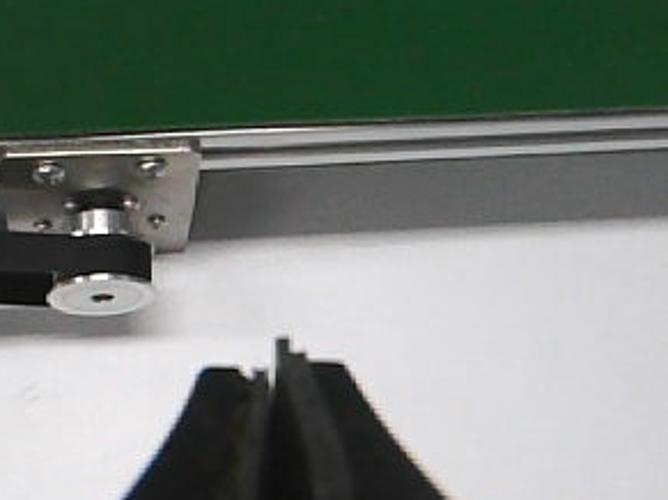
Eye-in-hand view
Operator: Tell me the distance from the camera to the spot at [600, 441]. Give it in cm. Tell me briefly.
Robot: Maybe 33.2 centimeters.
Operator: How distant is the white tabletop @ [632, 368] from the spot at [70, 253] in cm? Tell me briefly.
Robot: They're about 17.0 centimeters apart.
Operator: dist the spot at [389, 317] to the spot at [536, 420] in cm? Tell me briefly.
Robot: Best guess: 5.1 centimeters.
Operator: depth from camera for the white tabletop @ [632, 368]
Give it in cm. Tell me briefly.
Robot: It's 34.3 centimeters away.
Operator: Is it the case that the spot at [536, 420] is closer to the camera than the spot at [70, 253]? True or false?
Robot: false
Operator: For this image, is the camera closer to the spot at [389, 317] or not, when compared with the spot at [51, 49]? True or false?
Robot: false
